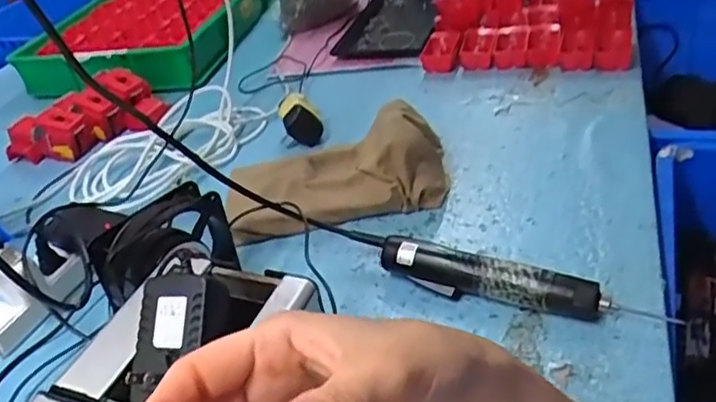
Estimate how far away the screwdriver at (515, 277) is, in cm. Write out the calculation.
Edge pixels: (381, 257), (683, 325)
Real span across the line of sight ≈ 27.7 cm
Span in pixels = √((683 - 381)² + (325 - 257)²) = 310 px
Focal length ≈ 630 px
Depth = focal length · real span / span in pixels = 630 · 27.7 / 310 = 56.3 cm
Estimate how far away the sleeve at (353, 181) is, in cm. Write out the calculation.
Edge pixels: (232, 178), (440, 139)
Real span across the line of sight ≈ 24.1 cm
Span in pixels = √((440 - 232)² + (178 - 139)²) = 212 px
Depth = focal length · real span / span in pixels = 630 · 24.1 / 212 = 71.6 cm
